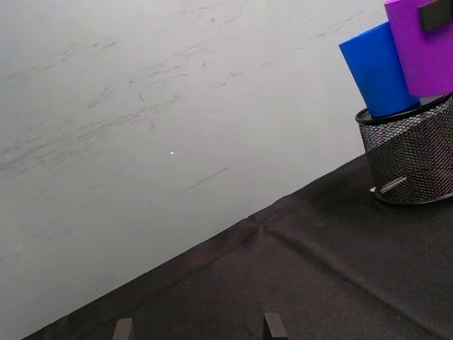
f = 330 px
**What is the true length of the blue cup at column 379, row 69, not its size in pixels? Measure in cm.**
approximately 8.2 cm

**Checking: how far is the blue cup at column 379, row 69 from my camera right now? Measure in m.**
approximately 0.297 m

